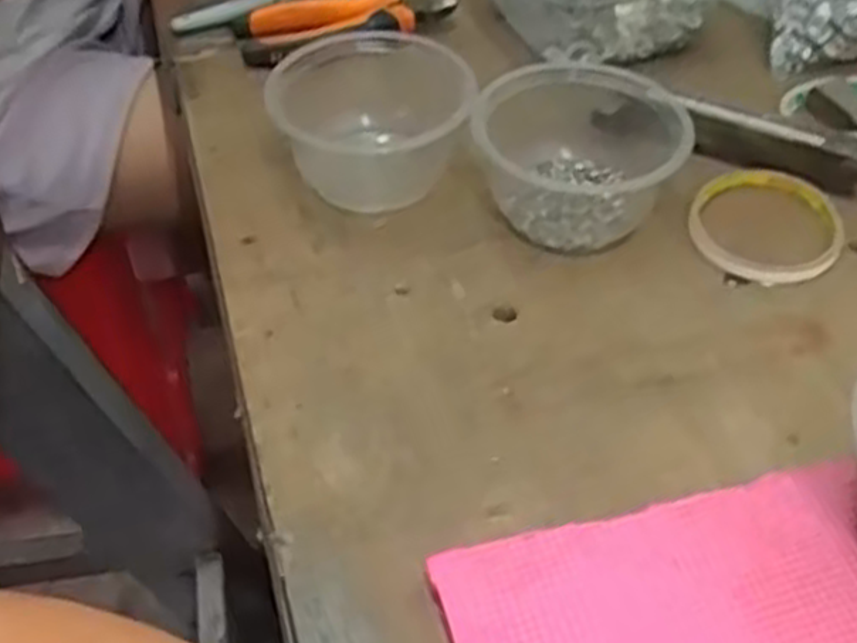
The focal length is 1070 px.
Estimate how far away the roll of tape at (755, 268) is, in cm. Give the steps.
Edge pixels: (687, 227), (844, 227)
Actual size ≈ 8.8 cm
Apparent size = 844 − 687 = 157 px
Depth = focal length × actual size ÷ apparent size = 1070 × 8.8 ÷ 157 = 60.0 cm
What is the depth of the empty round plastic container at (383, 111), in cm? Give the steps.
Edge pixels: (264, 93), (477, 93)
Actual size ≈ 12.3 cm
Apparent size = 477 − 264 = 213 px
Depth = focal length × actual size ÷ apparent size = 1070 × 12.3 ÷ 213 = 61.8 cm
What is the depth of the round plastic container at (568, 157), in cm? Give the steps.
Edge pixels: (470, 136), (695, 136)
Actual size ≈ 12.7 cm
Apparent size = 695 − 470 = 225 px
Depth = focal length × actual size ÷ apparent size = 1070 × 12.7 ÷ 225 = 60.4 cm
